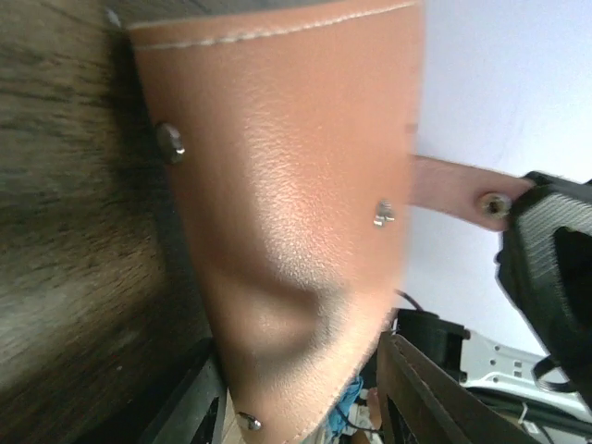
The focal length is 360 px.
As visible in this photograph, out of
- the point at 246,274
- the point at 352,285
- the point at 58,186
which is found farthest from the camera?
the point at 352,285

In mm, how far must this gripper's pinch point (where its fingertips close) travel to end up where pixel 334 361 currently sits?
9

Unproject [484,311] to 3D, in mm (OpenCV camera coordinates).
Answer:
(381, 178, 744)

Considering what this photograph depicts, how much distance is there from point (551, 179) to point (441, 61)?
23.90 inches

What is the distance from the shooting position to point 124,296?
6.5 centimetres

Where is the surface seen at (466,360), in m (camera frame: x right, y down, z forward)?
(0.186, 0.151, 0.401)

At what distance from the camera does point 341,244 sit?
3.25 inches

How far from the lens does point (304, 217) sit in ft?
0.230

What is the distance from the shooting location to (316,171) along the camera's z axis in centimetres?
7.0

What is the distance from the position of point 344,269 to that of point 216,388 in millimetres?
42

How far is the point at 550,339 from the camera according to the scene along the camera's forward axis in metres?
0.137

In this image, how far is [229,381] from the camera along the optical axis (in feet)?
0.281

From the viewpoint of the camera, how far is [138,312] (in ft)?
0.228

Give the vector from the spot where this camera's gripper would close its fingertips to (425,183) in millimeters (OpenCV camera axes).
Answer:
(43, -49, 30)

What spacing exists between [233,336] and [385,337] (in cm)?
3.8

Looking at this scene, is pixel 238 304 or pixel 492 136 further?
pixel 492 136

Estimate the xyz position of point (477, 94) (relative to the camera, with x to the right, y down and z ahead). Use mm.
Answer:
(314, -230, 635)

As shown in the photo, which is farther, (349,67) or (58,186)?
(349,67)

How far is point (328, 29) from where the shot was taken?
6.3 centimetres

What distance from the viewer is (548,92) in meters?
0.611

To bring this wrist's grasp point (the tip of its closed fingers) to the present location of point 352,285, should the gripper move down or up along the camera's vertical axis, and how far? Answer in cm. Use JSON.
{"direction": "up", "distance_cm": 2.0}

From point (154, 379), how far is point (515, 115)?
2.370 feet

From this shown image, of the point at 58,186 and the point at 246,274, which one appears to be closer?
the point at 58,186

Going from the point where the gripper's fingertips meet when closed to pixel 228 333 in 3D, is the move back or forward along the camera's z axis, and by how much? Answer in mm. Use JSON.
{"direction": "back", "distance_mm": 19}

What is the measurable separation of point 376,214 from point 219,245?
0.046 meters

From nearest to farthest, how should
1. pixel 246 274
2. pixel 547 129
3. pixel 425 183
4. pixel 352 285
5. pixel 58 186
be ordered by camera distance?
pixel 58 186 → pixel 246 274 → pixel 352 285 → pixel 425 183 → pixel 547 129

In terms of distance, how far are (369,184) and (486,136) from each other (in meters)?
0.660
